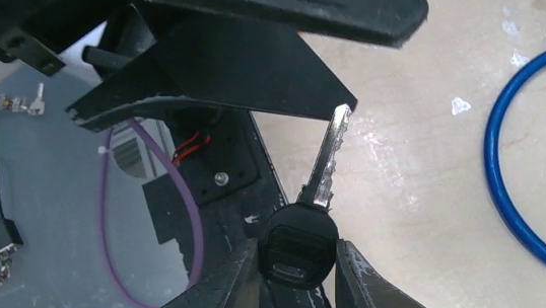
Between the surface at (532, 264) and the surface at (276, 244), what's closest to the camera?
The surface at (276, 244).

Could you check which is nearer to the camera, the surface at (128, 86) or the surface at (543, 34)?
The surface at (128, 86).

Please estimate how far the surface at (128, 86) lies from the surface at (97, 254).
304 millimetres.

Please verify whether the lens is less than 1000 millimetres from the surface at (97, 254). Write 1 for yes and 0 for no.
1

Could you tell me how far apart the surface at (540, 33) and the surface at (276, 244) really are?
375 millimetres.

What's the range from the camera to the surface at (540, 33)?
390 millimetres.

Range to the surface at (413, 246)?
364 millimetres.

